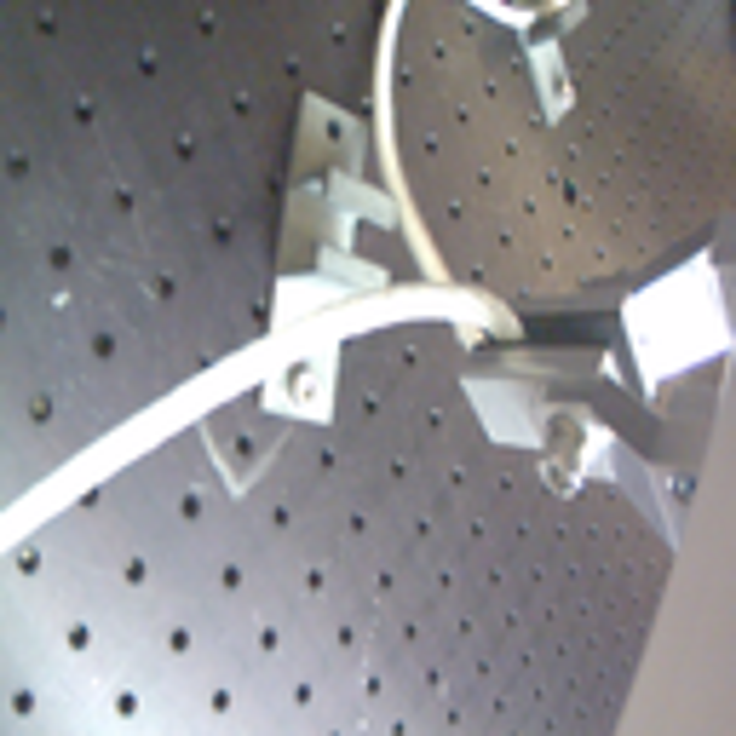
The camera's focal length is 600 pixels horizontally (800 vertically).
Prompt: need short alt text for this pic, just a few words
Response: White cable and metal brackets on perforated board

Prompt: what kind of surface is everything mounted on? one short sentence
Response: It's a dark, flat surface with a regular grid of holes.

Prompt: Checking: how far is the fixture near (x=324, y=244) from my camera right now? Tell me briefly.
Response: Maybe 18.8 cm.

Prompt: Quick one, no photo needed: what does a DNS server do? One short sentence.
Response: It translates domain names into IP addresses.

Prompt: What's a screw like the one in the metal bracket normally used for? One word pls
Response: Fastening

